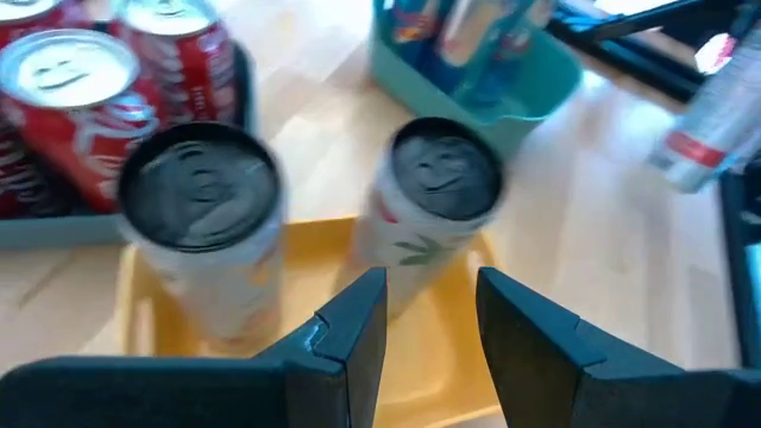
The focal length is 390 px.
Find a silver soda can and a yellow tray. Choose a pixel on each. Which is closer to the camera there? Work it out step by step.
Silver soda can: pixel (202, 196), depth ≈ 13.1 cm
Yellow tray: pixel (436, 392), depth ≈ 27.0 cm
Comparison: 13.1 < 27.0
Answer: silver soda can
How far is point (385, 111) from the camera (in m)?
0.399
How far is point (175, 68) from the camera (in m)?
0.221
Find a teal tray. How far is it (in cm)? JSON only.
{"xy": [503, 123], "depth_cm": 33.6}
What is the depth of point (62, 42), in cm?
19.0
